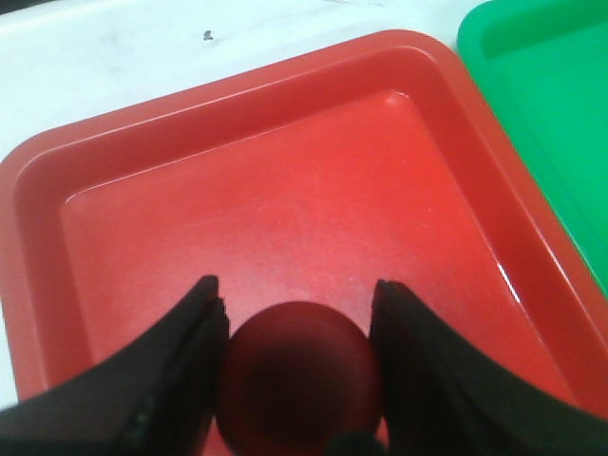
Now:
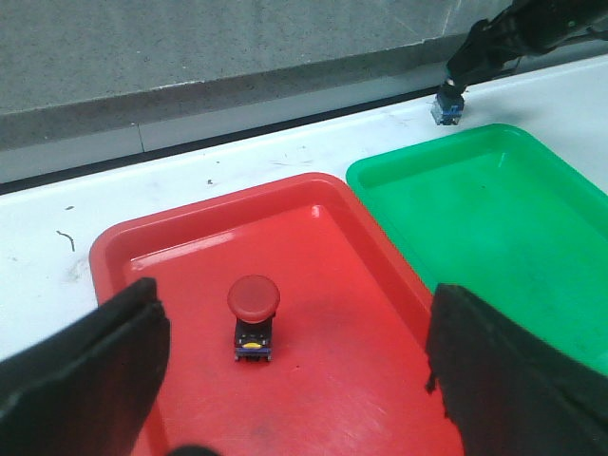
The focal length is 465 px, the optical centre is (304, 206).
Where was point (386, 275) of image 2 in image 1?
[523, 251]
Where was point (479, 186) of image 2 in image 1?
out of view
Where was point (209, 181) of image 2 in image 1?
[207, 35]
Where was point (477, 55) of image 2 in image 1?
out of view
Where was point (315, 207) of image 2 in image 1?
[393, 96]
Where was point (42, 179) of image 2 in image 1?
out of view
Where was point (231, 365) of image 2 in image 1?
hidden
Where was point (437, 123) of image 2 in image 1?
out of view
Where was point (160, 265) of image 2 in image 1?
[124, 205]
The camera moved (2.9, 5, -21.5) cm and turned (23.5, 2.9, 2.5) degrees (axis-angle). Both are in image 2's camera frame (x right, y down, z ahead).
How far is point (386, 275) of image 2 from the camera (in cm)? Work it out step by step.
Same point in image 1: (523, 251)
Lens distortion: small
With the camera's turn undone = (523, 251) rotated by (-23.5, -2.9, -2.5) degrees = (527, 449)
Disparity in y = 449 − 275 = 174 px
Pixels from centre = 449 − 206 = 243 px
Depth = (focal length × move down − pixels from centre × move ahead) / disparity = (465 × 5 − 243 × (-21.5)) / 174 = (2325 − (-5224.5)) / 174 = 7549.5 / 174 = 43.4 cm
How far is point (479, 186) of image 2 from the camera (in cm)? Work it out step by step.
Same point in image 1: out of view, so can't triangulate
Depth by eye ≈ 55.7 cm
